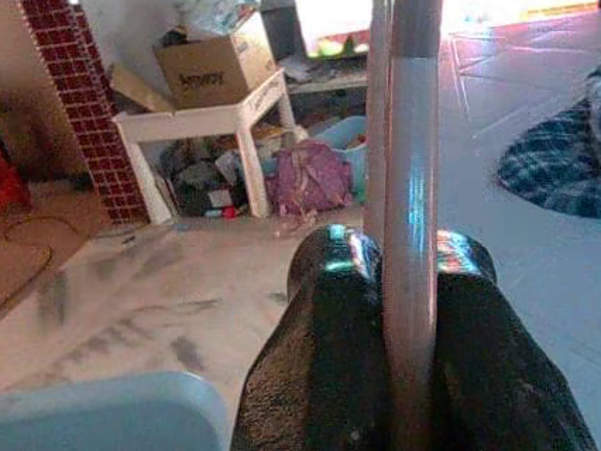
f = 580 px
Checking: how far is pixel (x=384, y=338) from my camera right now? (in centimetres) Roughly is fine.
7 centimetres
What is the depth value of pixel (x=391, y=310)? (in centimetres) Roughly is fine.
7 centimetres
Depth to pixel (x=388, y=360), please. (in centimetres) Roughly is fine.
6 centimetres
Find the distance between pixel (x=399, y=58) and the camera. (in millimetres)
70 millimetres
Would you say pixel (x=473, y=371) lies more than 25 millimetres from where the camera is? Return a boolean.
true
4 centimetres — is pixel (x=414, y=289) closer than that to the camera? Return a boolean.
false
